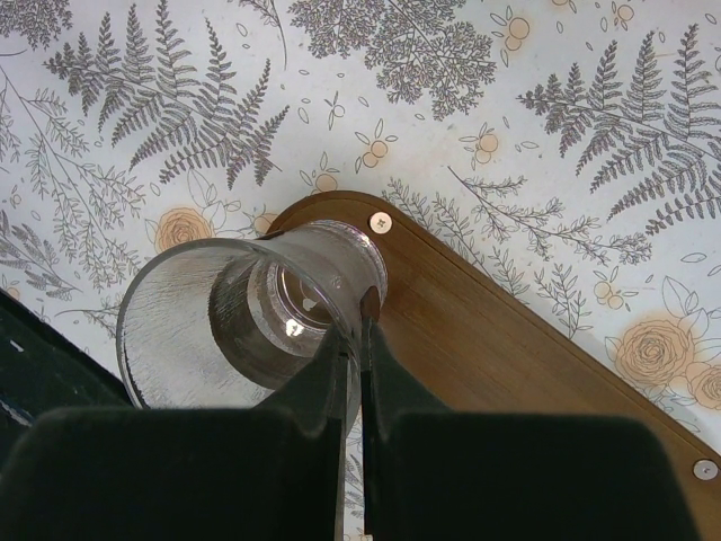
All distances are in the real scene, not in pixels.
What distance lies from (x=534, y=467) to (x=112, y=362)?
33.2cm

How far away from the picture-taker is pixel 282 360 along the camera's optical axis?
7.57 inches

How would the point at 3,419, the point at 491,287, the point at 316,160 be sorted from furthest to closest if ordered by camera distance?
the point at 3,419
the point at 316,160
the point at 491,287

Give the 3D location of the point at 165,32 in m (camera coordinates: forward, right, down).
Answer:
(0.258, -0.116, -0.143)

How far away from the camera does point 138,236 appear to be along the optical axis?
0.933ft

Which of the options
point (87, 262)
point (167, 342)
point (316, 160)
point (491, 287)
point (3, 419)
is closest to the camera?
point (167, 342)

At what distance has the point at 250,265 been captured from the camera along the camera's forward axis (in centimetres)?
17.8

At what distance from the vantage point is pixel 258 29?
0.821ft

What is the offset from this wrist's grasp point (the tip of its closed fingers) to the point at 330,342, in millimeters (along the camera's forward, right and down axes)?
(-26, -7, -1)

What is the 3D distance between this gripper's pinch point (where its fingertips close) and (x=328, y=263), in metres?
0.030

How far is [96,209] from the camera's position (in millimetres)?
285

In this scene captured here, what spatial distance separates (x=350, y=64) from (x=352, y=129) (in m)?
0.035

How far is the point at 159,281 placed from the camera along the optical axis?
140mm

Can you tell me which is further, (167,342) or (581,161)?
(581,161)

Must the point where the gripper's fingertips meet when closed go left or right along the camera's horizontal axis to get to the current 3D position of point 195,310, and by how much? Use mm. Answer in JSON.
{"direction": "left", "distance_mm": 60}

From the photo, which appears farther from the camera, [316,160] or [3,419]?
[3,419]

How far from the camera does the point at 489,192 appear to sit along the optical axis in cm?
24.9

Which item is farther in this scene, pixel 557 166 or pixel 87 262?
pixel 87 262

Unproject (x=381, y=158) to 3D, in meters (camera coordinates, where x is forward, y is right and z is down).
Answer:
(0.254, 0.012, -0.067)

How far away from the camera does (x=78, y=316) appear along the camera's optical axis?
302 millimetres

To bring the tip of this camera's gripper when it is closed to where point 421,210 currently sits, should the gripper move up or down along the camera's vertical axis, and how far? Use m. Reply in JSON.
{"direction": "up", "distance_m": 0.057}

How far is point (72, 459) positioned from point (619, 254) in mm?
271

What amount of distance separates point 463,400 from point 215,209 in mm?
187

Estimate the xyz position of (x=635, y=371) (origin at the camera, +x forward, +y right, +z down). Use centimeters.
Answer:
(25.5, 16.0, 5.6)

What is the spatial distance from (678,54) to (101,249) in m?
0.353

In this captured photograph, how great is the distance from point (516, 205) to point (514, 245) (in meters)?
0.022

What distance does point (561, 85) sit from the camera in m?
0.234
